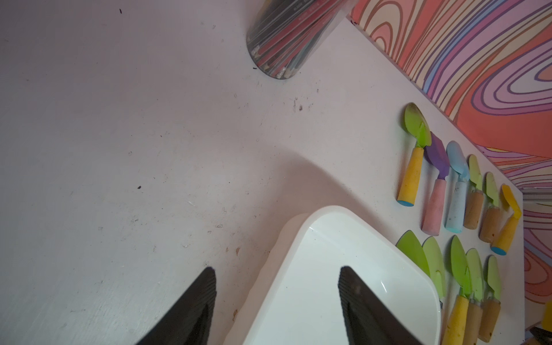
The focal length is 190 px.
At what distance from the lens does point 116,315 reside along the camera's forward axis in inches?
6.76

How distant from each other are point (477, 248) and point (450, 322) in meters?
0.196

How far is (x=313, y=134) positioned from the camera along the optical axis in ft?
0.938

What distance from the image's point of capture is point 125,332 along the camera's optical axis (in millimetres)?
173

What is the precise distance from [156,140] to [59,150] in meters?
0.075

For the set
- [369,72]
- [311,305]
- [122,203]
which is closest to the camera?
[122,203]

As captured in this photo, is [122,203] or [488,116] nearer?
[122,203]

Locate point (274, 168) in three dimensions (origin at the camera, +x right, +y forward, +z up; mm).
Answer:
(-3, 253, 2)

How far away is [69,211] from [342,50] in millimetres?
409

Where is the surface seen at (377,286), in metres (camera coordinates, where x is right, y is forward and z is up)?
(0.154, 0.296, -0.167)

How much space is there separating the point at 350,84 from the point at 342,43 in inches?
2.81

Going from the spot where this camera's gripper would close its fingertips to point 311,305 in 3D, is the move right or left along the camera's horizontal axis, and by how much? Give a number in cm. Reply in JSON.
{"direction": "right", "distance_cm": 4.4}

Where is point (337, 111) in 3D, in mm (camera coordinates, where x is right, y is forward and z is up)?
(98, 312, 88)

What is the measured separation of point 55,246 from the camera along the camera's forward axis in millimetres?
162

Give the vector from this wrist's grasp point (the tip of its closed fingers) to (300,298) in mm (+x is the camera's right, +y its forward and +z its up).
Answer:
(29, 145, -100)

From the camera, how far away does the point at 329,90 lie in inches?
12.20

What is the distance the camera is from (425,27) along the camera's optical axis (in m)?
0.358

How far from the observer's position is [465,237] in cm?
42.2

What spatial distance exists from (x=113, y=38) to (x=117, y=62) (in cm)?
2.4

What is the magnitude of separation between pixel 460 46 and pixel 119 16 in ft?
1.784

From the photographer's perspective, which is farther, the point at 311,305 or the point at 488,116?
the point at 488,116

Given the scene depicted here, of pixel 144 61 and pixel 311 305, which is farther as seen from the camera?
pixel 311 305

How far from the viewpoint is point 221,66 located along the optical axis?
241 millimetres

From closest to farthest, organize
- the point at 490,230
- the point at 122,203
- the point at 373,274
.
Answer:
the point at 122,203, the point at 373,274, the point at 490,230

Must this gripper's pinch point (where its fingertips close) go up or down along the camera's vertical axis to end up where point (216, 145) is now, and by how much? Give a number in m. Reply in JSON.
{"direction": "up", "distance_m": 0.077}

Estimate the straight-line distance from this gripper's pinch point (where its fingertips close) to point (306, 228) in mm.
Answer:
90

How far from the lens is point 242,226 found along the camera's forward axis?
22.6 centimetres
